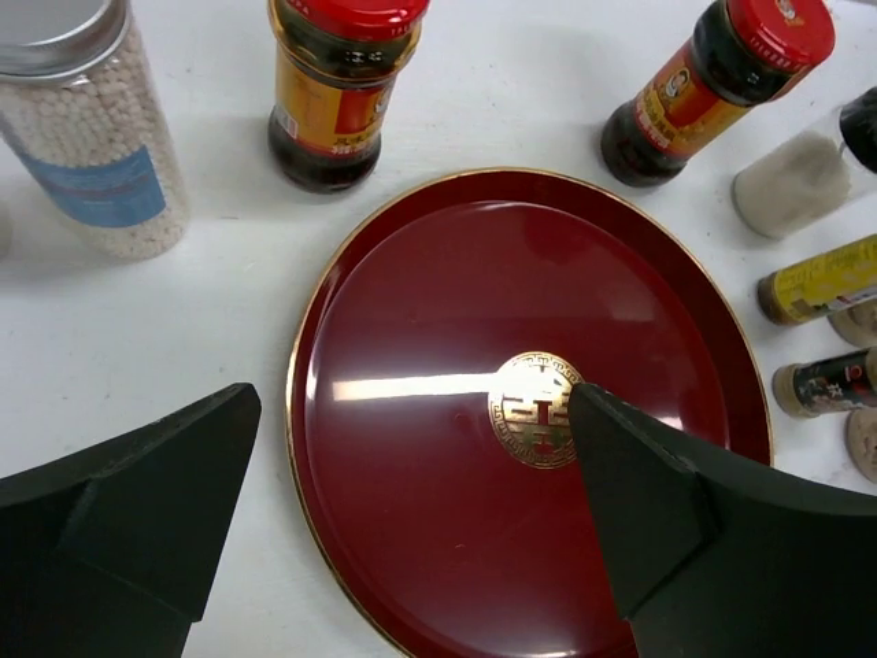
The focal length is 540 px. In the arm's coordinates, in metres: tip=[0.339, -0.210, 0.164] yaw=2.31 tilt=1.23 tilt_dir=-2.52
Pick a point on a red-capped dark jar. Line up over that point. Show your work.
Red-capped dark jar: at (750, 48)
Spot straight below the gripper: (335, 454)
Error right in the picture ~ 0.189 m
Error up in the picture ~ 0.203 m
Picture right, in the arm's axes = (cos(yaw), sin(yaw)) = (cos(2.31), sin(2.31)) = (-0.674, 0.739)
Picture up, in the arm's axes = (-sin(yaw), cos(yaw)) = (-0.739, -0.674)
Move = error right * picture right + error up * picture up = 0.189 * (-0.674, 0.739) + 0.203 * (-0.739, -0.674) = (-0.277, 0.003) m
Target = tip + move = (0.339, -0.210) + (-0.277, 0.003) = (0.062, -0.207) m
Distance to move = sqrt((-0.277)**2 + 0.003**2) = 0.277 m
Lined up before moving (within 0.02 m)? 0.277 >= 0.02, so no
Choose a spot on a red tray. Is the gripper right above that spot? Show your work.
Red tray: at (491, 288)
Spot straight below the gripper: (335, 454)
Error right in the picture ~ 0.091 m
Error up in the picture ~ 0.104 m
Picture right, in the arm's axes = (cos(yaw), sin(yaw)) = (cos(2.31), sin(2.31)) = (-0.674, 0.739)
Picture up, in the arm's axes = (-sin(yaw), cos(yaw)) = (-0.739, -0.674)
Move = error right * picture right + error up * picture up = 0.091 * (-0.674, 0.739) + 0.104 * (-0.739, -0.674) = (-0.138, -0.003) m
Target = tip + move = (0.339, -0.210) + (-0.138, -0.003) = (0.201, -0.213) m
Distance to move = sqrt((-0.138)**2 + (-0.003)**2) = 0.138 m
Lined up (within 0.02 m)? 0.138 >= 0.02, so no
